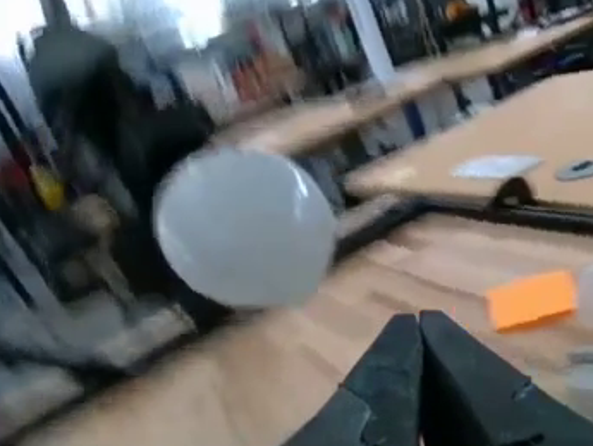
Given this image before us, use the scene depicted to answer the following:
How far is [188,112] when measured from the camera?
38.1cm

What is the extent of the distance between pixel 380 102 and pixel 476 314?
1.974 m

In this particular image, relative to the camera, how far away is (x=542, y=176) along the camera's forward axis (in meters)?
0.824

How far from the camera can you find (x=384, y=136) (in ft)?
12.687

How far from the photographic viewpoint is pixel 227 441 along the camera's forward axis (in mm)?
521

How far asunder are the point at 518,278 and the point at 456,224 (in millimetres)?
225

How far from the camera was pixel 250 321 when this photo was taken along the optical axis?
778 mm

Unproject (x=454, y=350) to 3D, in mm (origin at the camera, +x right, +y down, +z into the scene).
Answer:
(24, 19, 82)

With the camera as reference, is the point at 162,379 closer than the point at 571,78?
Yes

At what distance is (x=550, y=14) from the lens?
11.072ft

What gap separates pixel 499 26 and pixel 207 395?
3643mm

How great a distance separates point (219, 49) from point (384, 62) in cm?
158.2

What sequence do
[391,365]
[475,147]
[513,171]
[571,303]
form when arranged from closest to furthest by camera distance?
[391,365], [571,303], [513,171], [475,147]

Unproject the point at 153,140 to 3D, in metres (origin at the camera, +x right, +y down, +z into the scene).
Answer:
(-0.087, -0.051, 0.365)

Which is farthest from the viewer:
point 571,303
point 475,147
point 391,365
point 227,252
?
point 475,147

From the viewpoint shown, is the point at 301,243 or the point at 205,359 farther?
the point at 205,359

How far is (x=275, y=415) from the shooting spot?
0.526 m

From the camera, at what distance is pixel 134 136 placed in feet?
1.251

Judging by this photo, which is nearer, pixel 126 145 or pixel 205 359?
pixel 126 145

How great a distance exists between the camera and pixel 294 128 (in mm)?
2656

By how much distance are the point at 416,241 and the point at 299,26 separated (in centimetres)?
405.4

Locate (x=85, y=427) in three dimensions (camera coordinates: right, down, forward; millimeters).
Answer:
(-245, 241, 685)

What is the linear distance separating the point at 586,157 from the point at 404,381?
2.841 feet
